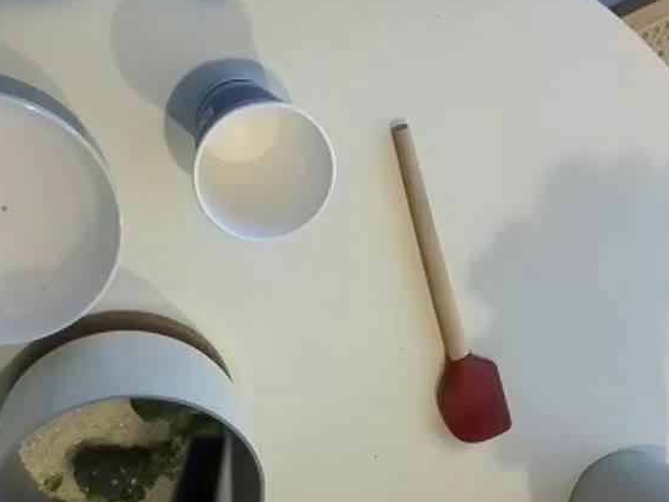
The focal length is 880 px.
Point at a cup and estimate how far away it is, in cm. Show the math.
Pixel: (262, 170)
Endpoints: (195, 157), (334, 161)
Apparent size = √((334 - 195)² + (161 - 157)²) = 139 px
True size ≈ 10.0 cm
Distance from the camera = focal length · true size / apparent size = 880 · 10.0 / 139 = 63.3 cm
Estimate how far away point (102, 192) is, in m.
0.598
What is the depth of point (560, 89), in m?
0.672
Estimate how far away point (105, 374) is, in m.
0.603
